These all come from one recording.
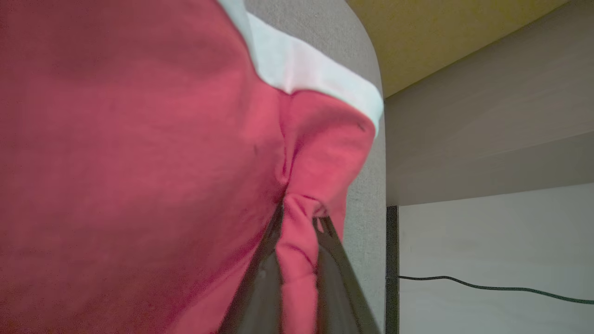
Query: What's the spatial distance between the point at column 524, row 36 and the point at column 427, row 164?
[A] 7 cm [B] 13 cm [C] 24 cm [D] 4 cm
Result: C
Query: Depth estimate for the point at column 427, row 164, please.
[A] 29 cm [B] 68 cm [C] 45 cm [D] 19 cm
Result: C
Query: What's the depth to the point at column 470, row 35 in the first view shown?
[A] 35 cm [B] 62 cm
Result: A
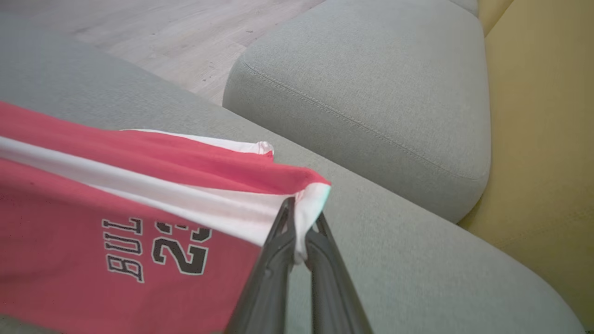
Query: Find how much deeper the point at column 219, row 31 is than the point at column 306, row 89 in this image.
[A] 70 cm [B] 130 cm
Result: A
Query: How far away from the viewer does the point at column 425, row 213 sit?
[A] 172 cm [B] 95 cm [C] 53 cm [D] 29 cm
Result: D
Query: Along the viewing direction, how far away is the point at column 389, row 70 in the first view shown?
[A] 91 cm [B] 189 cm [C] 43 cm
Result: C
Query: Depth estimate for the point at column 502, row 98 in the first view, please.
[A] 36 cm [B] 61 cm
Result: A
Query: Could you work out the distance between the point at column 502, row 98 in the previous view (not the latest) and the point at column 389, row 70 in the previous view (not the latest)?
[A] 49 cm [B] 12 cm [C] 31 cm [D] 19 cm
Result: D
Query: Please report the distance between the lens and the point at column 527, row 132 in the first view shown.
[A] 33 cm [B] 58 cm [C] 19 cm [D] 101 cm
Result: A
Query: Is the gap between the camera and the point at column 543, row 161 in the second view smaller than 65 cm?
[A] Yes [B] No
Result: A
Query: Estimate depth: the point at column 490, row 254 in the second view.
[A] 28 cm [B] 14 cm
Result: A
